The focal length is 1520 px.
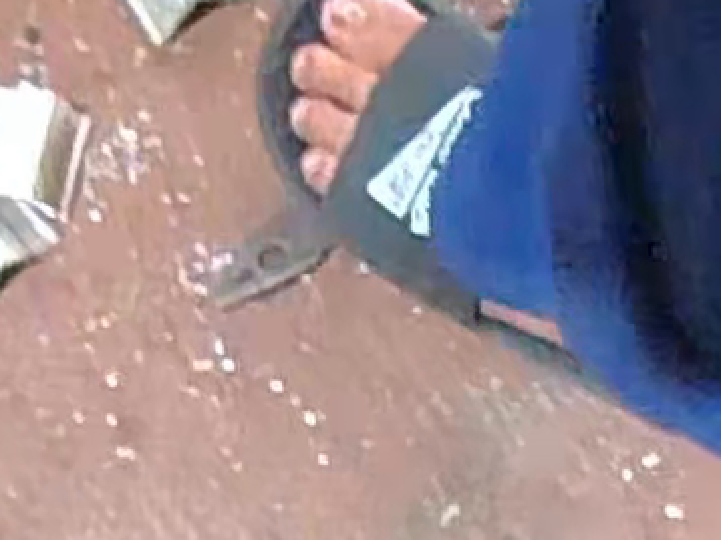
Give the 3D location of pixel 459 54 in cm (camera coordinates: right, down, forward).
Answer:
(3.9, -8.5, 59.9)

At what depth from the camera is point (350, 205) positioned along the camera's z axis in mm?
609

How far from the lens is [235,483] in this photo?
64.2cm

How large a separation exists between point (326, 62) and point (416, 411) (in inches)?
5.92

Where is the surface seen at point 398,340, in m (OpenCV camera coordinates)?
(0.016, 0.030, 0.642)

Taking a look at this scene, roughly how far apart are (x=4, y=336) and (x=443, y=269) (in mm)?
201

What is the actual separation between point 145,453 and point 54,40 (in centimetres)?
18.8

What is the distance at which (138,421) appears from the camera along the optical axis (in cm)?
65.0

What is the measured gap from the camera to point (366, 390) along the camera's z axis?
643 millimetres

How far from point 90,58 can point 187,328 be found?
131 mm

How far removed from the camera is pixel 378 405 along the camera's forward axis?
25.29 inches

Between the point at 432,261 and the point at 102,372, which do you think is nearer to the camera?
the point at 432,261

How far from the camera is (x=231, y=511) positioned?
640 mm

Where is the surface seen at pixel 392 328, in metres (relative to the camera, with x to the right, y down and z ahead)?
(0.013, 0.025, 0.642)

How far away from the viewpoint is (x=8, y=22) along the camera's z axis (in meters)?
0.685

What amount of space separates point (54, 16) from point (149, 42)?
0.044 m

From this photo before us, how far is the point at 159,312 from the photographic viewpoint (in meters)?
0.654

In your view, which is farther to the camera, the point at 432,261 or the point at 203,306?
the point at 203,306

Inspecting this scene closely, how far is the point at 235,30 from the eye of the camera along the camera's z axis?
2.236 ft
